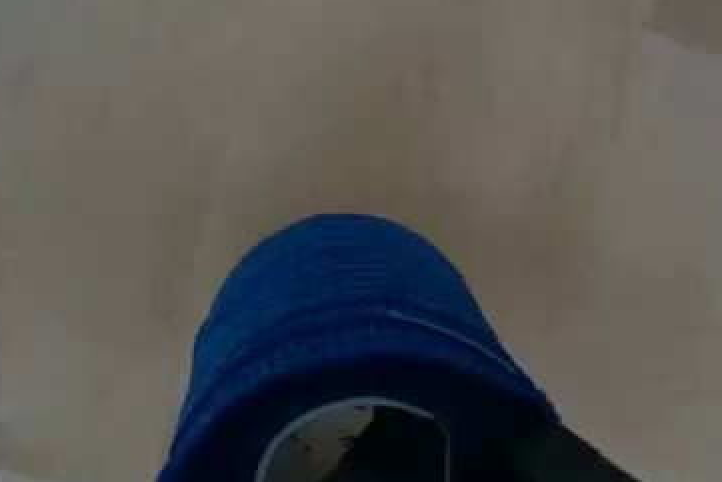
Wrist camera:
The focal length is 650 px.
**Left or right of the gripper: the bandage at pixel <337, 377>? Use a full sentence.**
The bandage at pixel <337, 377> lies to the gripper's left.

